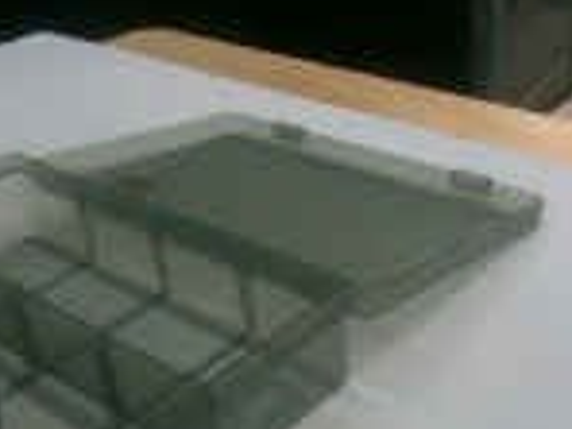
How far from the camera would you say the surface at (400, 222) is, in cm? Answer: 38.4
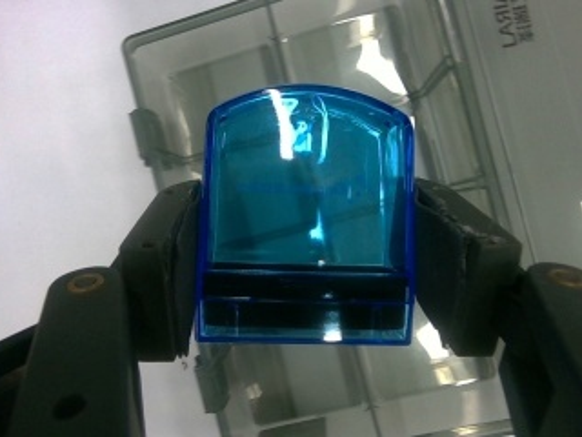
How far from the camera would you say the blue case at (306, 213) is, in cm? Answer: 8.9
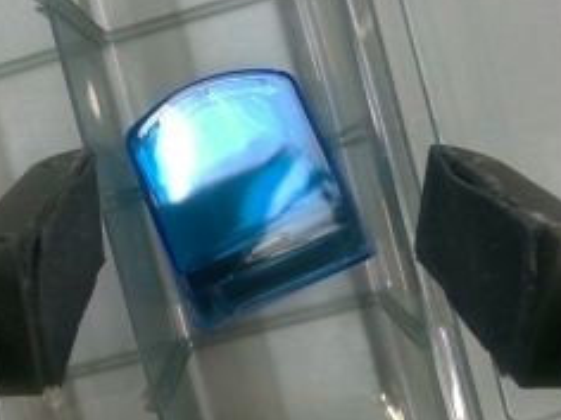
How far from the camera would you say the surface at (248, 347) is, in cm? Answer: 16.0
